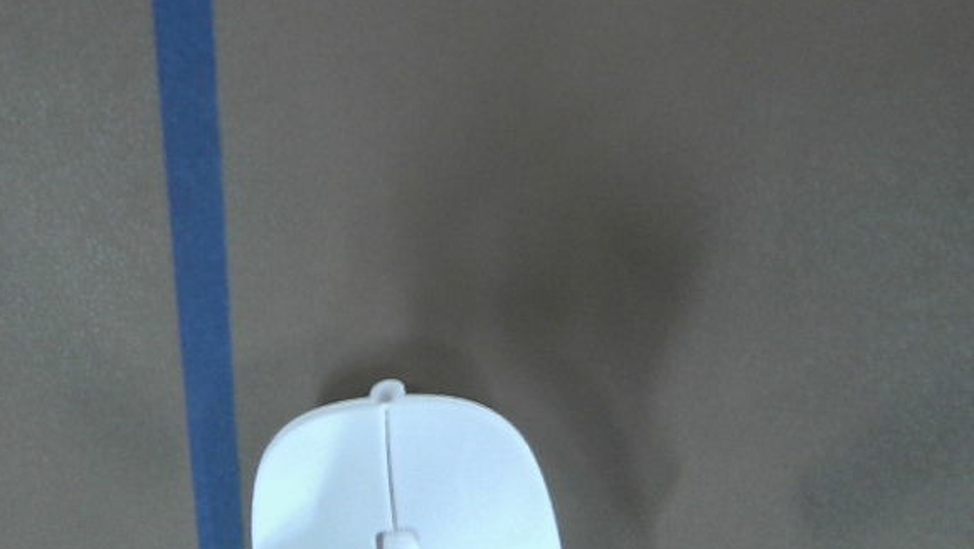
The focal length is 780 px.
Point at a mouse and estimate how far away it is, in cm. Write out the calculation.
Pixel: (392, 485)
Endpoints: (254, 482), (544, 482)
Span in pixels = 544 - 254 = 290 px
True span ≈ 5.2 cm
Depth = focal length · true span / span in pixels = 780 · 5.2 / 290 = 14.0 cm
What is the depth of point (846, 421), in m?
0.149
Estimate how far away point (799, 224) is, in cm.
13.5
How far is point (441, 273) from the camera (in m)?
0.144
